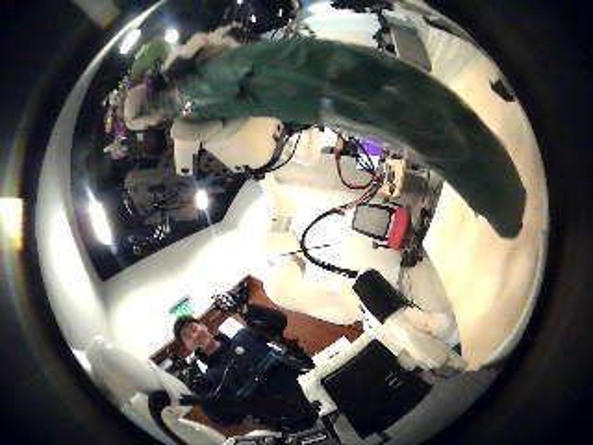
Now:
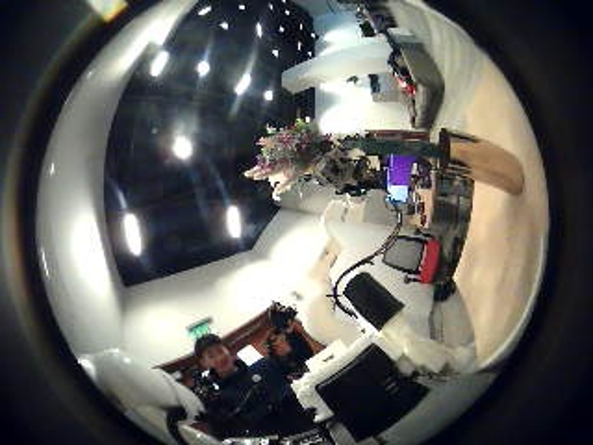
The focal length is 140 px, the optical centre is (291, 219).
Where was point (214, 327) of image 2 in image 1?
[192, 304]
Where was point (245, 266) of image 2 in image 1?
[217, 239]
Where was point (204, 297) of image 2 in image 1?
[179, 276]
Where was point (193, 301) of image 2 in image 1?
[169, 282]
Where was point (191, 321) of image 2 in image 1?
[170, 303]
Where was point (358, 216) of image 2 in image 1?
[327, 177]
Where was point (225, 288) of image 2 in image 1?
[198, 264]
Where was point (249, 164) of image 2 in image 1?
hidden
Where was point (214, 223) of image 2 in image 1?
[180, 197]
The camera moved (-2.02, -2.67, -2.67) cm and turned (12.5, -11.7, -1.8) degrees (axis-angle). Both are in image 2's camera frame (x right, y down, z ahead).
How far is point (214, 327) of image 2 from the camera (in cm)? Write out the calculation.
In image 1: (192, 304)
Lens distortion: too large to triangulate
Depth ≈ 142.0 cm
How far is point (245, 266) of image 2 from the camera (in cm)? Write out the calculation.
In image 1: (217, 239)
Lens distortion: too large to triangulate
Depth ≈ 294.1 cm
